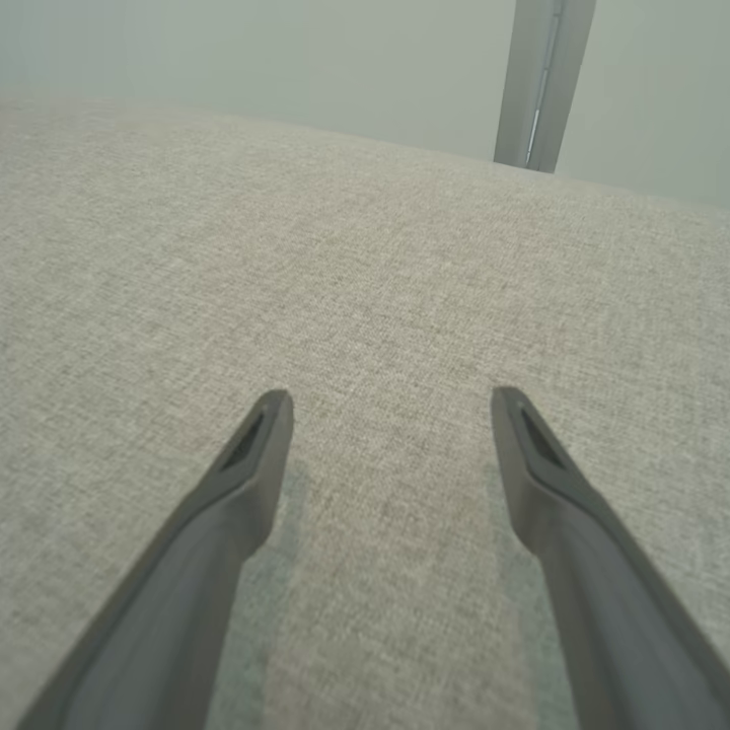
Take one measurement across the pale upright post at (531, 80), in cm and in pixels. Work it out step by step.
Actual size: about 6.7 cm
Edge pixels: (505, 76), (575, 87)
Size in pixels = sqrt((575 - 505)^2 + (87 - 76)^2) = 71 px
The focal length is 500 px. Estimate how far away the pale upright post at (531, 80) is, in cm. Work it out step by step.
Depth = focal length * actual size / size in pixels = 500 * 6.7 / 71 = 47.2 cm
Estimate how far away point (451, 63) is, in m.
0.50
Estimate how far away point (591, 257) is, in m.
0.18
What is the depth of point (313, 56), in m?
0.55
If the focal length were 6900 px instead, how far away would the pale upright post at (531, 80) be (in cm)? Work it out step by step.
Depth = focal length * actual size / size in pixels = 6900 * 6.7 / 71 = 651.1 cm
